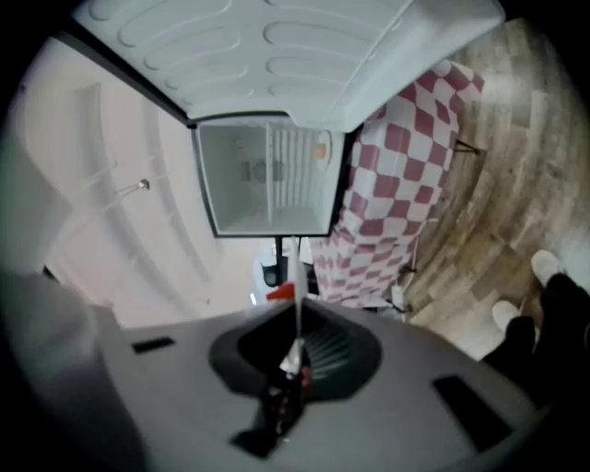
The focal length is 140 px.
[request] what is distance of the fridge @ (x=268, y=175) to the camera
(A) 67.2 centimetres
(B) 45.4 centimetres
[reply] B
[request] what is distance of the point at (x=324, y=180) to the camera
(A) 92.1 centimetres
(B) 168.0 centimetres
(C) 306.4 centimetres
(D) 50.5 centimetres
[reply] D
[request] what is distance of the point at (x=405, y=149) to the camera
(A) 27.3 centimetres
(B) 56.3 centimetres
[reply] A
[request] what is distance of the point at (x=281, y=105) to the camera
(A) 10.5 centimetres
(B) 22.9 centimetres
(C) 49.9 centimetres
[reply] B
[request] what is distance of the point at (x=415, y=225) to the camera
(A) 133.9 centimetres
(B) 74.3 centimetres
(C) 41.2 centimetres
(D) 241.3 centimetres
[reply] C
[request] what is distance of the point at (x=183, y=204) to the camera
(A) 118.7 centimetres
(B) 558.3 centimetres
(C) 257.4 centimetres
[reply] C
